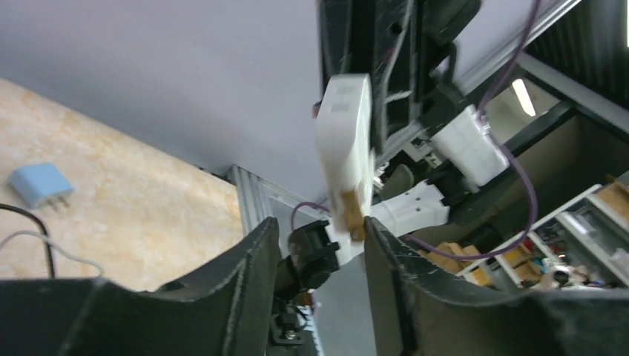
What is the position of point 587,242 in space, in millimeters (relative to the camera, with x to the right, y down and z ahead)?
(2460, 596, 2905)

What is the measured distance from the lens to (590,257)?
114.14 inches

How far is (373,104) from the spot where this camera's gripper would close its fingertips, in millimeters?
66

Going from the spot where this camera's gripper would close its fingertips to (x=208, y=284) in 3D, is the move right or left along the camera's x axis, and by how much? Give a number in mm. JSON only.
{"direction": "left", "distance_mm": 24}

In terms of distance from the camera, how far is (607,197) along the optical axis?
298.9 centimetres

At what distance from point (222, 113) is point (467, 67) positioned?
58.8 centimetres

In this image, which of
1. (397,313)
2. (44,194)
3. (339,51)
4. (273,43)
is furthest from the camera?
(273,43)

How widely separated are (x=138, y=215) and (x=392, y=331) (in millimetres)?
478

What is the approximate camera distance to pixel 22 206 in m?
0.35

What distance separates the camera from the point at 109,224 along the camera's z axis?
16.46 inches

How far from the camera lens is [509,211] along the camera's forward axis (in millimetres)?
3862

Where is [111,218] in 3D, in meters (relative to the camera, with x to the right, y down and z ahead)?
(-0.279, 0.054, 0.426)

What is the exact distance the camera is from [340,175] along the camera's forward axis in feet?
0.41

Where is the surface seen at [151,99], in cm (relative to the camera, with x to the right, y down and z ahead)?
(-31.3, -14.7, 59.3)

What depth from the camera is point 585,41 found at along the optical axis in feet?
9.48

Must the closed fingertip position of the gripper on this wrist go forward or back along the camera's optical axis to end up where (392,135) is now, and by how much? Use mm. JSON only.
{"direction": "forward", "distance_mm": 60}

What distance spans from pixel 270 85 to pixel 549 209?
387.4cm

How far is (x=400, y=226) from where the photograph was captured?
0.51 metres

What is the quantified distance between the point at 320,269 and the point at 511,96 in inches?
179.28

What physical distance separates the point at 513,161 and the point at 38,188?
61.5 centimetres

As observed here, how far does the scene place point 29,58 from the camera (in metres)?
0.48

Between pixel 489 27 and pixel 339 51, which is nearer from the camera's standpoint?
pixel 339 51

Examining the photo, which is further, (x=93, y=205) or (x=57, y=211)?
(x=93, y=205)

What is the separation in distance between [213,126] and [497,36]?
2.215ft

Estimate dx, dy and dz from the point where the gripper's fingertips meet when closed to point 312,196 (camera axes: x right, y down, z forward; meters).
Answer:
(-0.020, 0.032, 0.766)

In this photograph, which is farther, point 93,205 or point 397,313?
point 93,205

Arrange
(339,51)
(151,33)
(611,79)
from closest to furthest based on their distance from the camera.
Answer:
1. (339,51)
2. (151,33)
3. (611,79)
